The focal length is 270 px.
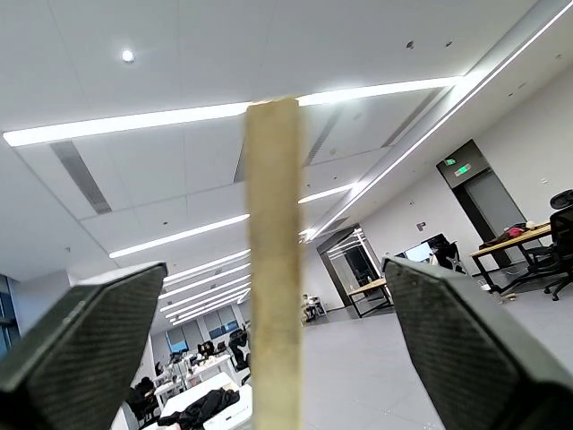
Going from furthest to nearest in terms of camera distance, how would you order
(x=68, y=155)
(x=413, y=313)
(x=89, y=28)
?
(x=68, y=155), (x=89, y=28), (x=413, y=313)

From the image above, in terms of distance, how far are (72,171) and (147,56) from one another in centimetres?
116.1

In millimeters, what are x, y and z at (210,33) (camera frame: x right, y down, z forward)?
(-404, -1146, 1529)

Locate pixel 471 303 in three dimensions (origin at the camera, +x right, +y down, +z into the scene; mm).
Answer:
(44, 15, 63)

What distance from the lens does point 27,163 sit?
1.900 m

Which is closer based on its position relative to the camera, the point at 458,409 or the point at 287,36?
the point at 458,409

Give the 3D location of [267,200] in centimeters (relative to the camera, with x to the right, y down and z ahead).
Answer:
(-0.4, -0.9, 6.9)

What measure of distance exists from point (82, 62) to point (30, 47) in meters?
0.222

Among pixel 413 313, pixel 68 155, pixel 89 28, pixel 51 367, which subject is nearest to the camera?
pixel 51 367

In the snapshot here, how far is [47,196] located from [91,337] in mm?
2902

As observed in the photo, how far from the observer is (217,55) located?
164.4 centimetres

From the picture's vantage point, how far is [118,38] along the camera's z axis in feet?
4.576

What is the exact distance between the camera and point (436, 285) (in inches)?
2.79

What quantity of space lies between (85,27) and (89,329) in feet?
6.073

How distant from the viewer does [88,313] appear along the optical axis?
62mm

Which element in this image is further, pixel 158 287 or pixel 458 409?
pixel 158 287

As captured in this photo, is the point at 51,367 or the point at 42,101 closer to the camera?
the point at 51,367

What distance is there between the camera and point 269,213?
0.224ft

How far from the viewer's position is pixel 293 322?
7.3 cm

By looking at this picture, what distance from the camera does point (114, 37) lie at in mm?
1379

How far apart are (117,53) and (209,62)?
497mm

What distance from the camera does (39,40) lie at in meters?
1.272
